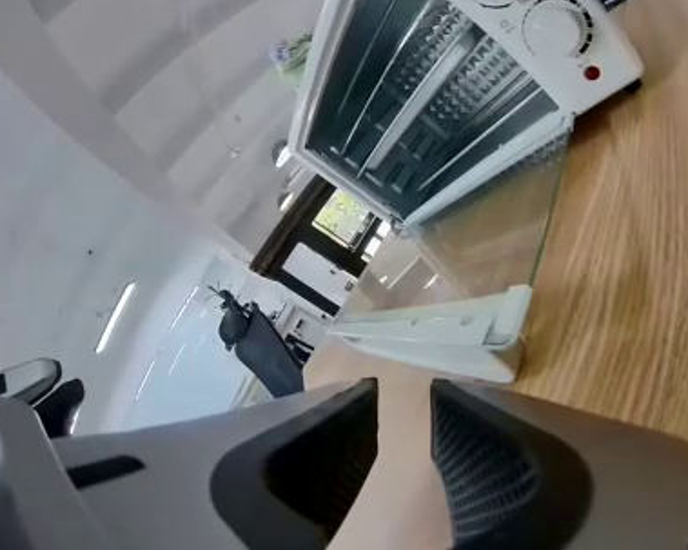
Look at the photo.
Operator: Guess how far point (336, 8) is from the lens.
A. 0.106 m
B. 0.336 m
C. 0.188 m
Robot: C.
Operator: Please report the distance between the lens and point (641, 196).
A. 0.050 m
B. 0.146 m
C. 0.102 m
D. 0.071 m
Robot: C.
Operator: Give me the range from the camera to point (632, 329).
A. 0.132 m
B. 0.085 m
Robot: B.
Operator: From where the camera stands, is point (416, 218) or point (196, 46) closer?
A. point (416, 218)
B. point (196, 46)
Robot: A.
